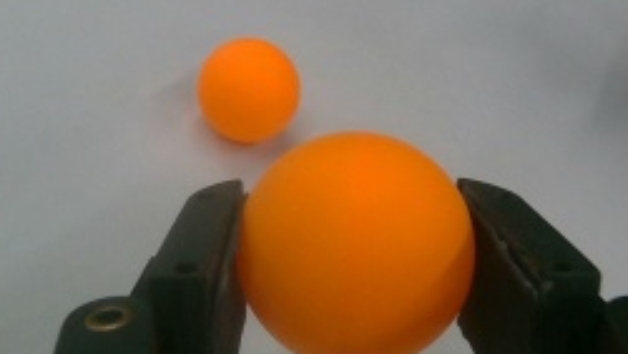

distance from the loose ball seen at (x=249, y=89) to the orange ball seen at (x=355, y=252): 138 millimeters
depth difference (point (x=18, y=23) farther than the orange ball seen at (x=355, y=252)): 164 millimeters
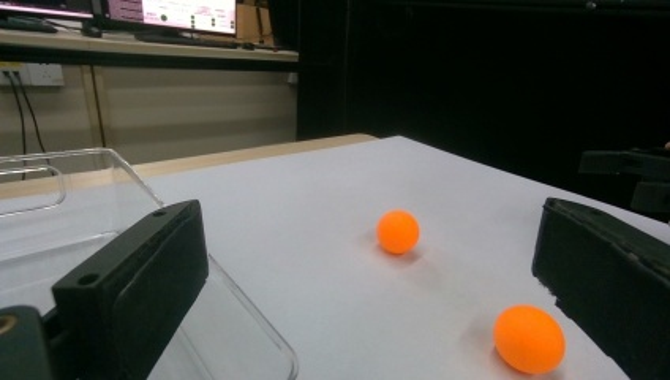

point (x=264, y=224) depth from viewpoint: 347 millimeters
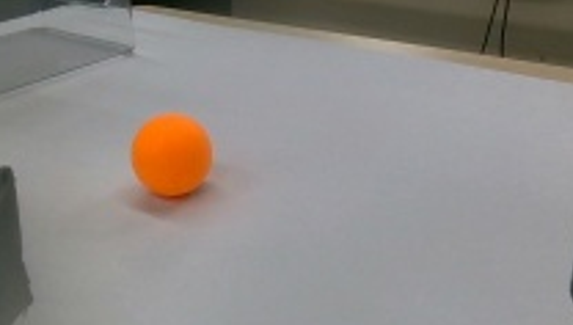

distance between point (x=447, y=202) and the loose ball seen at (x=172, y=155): 132 millimeters
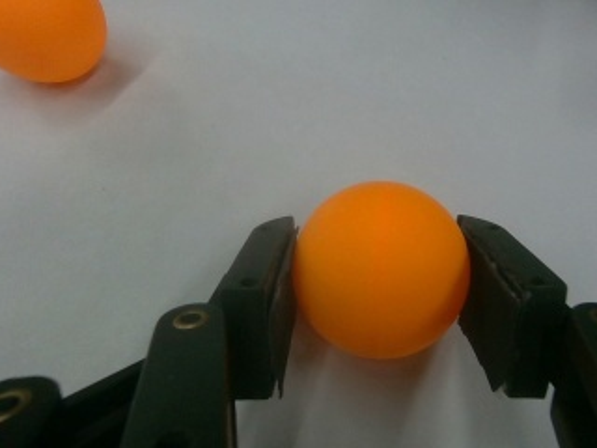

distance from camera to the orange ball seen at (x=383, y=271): 68 millimeters
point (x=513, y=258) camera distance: 72 millimeters
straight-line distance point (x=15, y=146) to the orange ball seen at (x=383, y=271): 129 millimeters
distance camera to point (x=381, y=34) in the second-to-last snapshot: 1755 millimeters
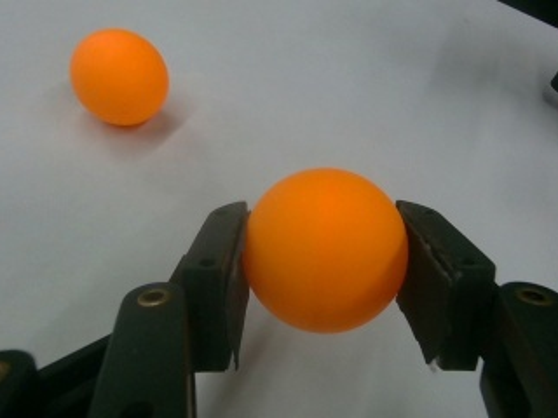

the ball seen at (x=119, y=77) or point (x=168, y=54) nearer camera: The ball seen at (x=119, y=77)
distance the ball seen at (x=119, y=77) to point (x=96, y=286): 82 millimeters
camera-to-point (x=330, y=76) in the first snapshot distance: 267 millimeters
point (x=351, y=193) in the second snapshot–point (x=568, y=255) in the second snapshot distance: 363 millimeters
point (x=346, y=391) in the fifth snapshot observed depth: 129 millimeters
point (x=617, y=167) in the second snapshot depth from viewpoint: 362 millimeters
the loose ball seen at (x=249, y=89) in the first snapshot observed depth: 197 millimeters
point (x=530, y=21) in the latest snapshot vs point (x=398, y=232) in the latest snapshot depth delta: 312 millimeters
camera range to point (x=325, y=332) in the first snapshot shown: 71 millimeters
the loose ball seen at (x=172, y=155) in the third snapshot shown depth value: 273 millimeters
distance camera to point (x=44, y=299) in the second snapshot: 225 millimeters
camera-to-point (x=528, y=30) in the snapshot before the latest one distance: 190 millimeters
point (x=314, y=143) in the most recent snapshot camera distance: 200 millimeters
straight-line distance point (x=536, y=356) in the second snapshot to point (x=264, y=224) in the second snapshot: 248 millimeters
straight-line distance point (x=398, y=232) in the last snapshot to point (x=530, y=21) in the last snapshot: 441 millimeters
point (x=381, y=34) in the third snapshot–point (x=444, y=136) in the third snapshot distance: 1456 millimeters
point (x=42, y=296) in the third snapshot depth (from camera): 227 millimeters
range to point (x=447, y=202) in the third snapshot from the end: 290 millimeters
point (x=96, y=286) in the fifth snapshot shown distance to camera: 132 millimeters
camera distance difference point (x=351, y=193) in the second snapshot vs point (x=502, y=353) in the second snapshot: 225 millimeters
